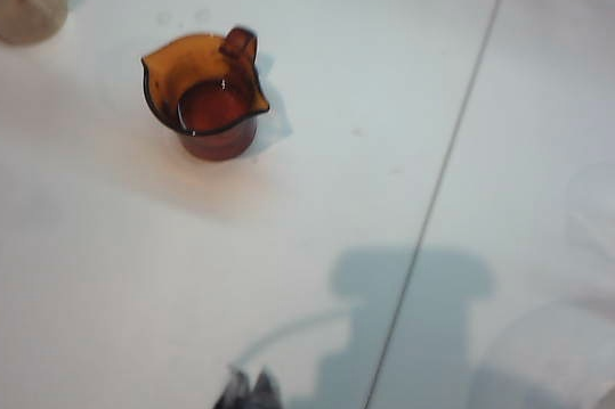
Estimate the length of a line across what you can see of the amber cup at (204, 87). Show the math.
True span ≈ 7.5 cm
Opposite edges: (194, 34), (218, 160)
Span in the image = √((218 − 194)² + (160 − 34)²) = 128 px
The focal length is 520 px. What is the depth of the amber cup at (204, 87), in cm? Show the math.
Depth = focal length × true span / span in the image = 520 × 7.5 / 128 = 30.5 cm
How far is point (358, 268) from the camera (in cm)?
30.6
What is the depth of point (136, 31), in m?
0.34
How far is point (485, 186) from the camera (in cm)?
32.2
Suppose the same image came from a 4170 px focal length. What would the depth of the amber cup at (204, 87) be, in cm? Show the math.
Depth = focal length × true span / span in the image = 4170 × 7.5 / 128 = 244.3 cm
